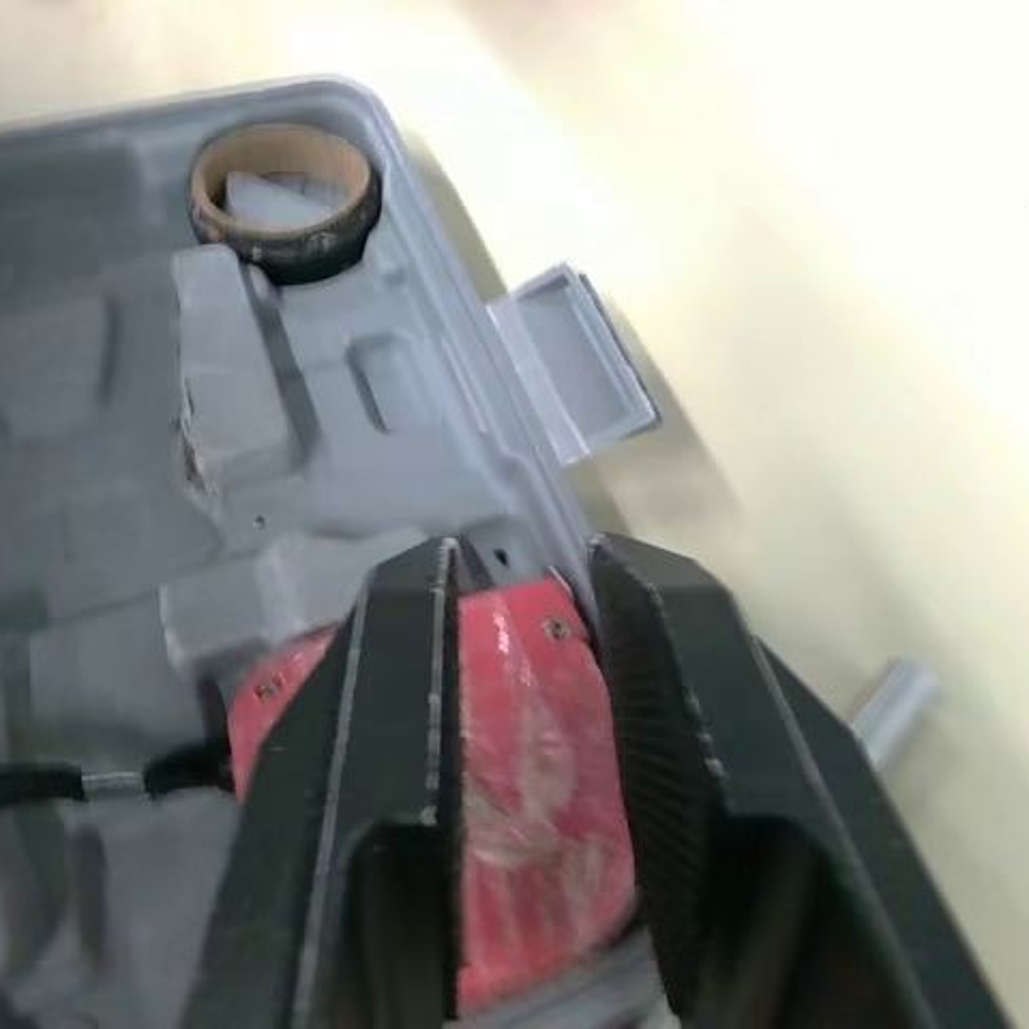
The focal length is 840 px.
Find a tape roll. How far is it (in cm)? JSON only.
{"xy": [296, 256], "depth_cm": 17.9}
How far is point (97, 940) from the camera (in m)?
0.12
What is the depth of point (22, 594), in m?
0.15
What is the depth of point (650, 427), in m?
0.16
